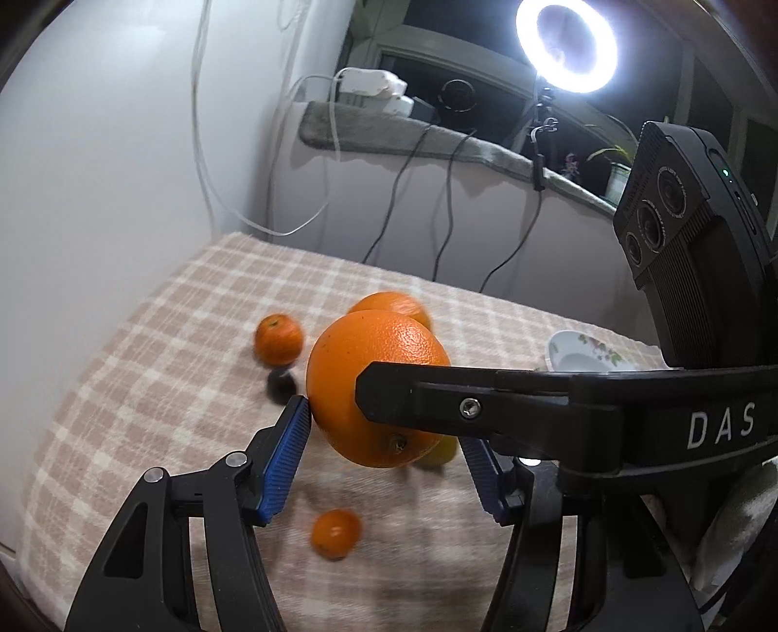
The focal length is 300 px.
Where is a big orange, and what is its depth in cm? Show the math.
Location: (393, 301)
Endpoints: (362, 299), (428, 314)
Apparent span = sqrt((428 - 362)**2 + (314 - 299)**2) = 68 px
Physical span ~ 4.7 cm
Distance from the camera = focal length * physical span / apparent span = 300 * 4.7 / 68 = 20.7 cm
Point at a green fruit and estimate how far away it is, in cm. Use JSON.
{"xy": [444, 453], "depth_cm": 16.7}
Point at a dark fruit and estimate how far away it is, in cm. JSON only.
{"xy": [282, 387], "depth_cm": 18.4}
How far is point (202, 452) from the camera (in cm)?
14.4
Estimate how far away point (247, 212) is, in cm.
43.3
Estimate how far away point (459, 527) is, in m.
0.145
